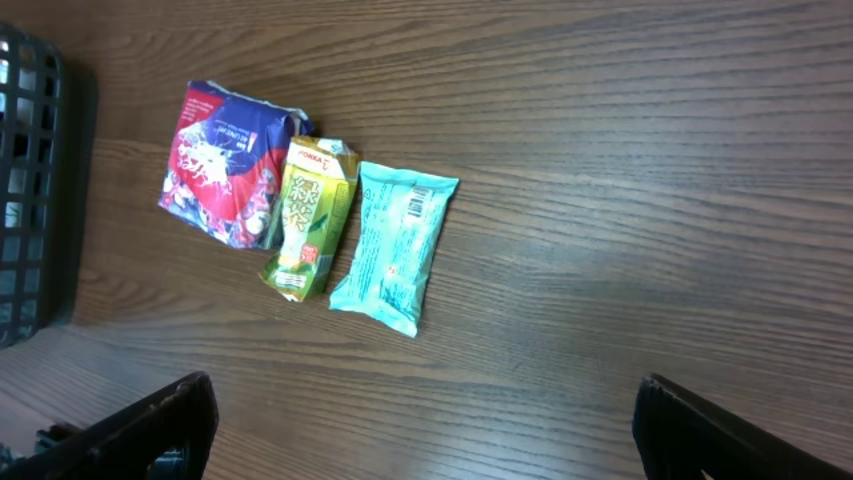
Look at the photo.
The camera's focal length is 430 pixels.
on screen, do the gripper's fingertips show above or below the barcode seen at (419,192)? below
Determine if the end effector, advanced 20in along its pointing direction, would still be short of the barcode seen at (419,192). no
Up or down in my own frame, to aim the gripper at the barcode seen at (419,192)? down
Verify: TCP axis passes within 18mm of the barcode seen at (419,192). no
